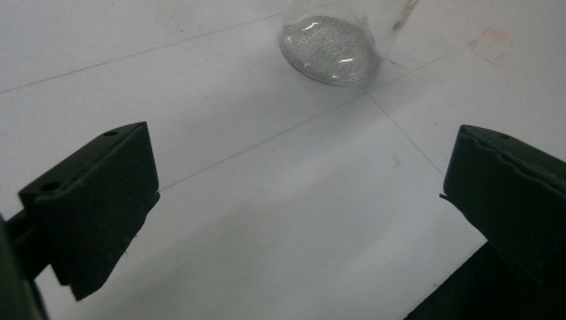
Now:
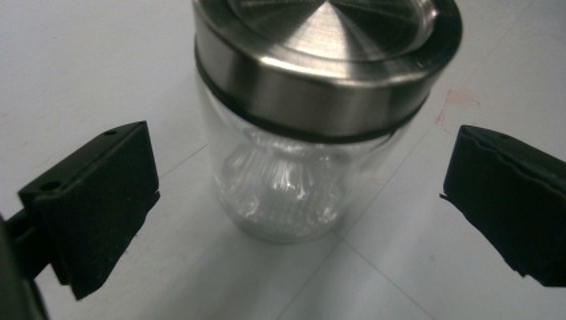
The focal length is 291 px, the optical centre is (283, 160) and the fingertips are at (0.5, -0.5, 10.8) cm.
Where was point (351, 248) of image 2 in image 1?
[373, 100]
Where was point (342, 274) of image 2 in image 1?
[361, 111]
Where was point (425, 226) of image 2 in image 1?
[435, 104]
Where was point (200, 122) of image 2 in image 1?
out of view
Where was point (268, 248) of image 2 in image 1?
[311, 82]
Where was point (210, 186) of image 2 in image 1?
[276, 38]
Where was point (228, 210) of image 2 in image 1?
[287, 53]
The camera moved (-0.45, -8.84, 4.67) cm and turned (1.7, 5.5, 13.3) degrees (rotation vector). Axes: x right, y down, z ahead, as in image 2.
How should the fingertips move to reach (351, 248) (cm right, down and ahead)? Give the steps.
Match in image 1: (373, 100)
Lens distortion: small
Corrected for the turn = (373, 100) rotated by (-1.7, -5.5, -13.3) degrees = (328, 95)
Parallax in y = 95 - 248 = -153 px
Pixels from centre = 95 - 160 = -65 px
Depth = (focal length · move down - pixels from centre · move ahead) / parallax = (291 · (-8.84) - (-65) · 4.67) / (-153) = (-2572.44 - (-303.55)) / (-153) = -2268.89 / (-153) = 14.8 cm
Right of the camera = (x - centre x) · depth / focal length = (351 - 283) · 14.8 / 291 = 3.5 cm
Down from the camera = (y - centre y) · depth / focal length = (248 - 160) · 14.8 / 291 = 4.5 cm
From the fingertips = (right, down, depth) - fingertips = (3.5, 4.5, 14.8) - (0.5, -0.5, 10.8) = (3.0, 5.0, 4.0) cm
Between the fingers? no
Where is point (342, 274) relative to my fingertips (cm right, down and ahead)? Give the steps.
Match in image 1: (361, 111)
Lens distortion: small
Corrected for the turn = (361, 111) rotated by (-1.7, -5.5, -13.3) degrees = (320, 108)
Parallax in y = 108 - 274 = -166 px
Pixels from centre = 108 - 160 = -52 px
Depth = (focal length · move down - pixels from centre · move ahead) / parallax = (291 · (-8.84) - (-52) · 4.67) / (-166) = (-2572.44 - (-242.84)) / (-166) = -2329.6 / (-166) = 14.0 cm
Right of the camera = (x - centre x) · depth / focal length = (342 - 283) · 14.0 / 291 = 2.8 cm
Down from the camera = (y - centre y) · depth / focal length = (274 - 160) · 14.0 / 291 = 5.5 cm
From the fingertips = (right, down, depth) - fingertips = (2.8, 5.5, 14.0) - (0.5, -0.5, 10.8) = (2.3, 6.0, 3.2) cm
Between the fingers? no
